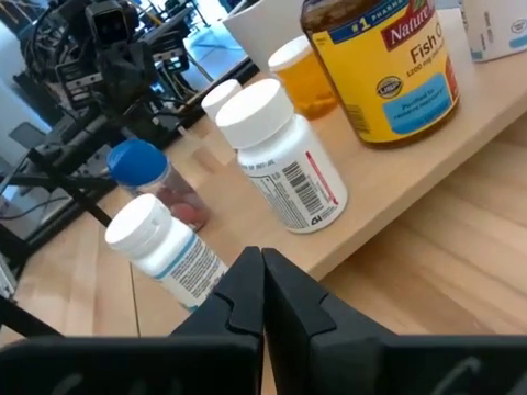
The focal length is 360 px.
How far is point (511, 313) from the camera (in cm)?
18.0
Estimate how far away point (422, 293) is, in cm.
21.3
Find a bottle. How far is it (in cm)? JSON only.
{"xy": [284, 164], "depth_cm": 21.1}
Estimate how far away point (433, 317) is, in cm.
20.0
